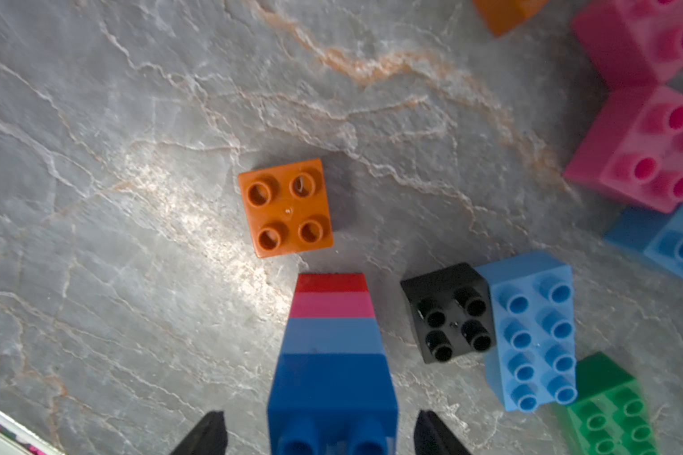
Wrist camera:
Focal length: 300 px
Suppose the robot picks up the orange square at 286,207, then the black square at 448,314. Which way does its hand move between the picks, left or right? right
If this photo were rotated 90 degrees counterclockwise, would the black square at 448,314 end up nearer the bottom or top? top
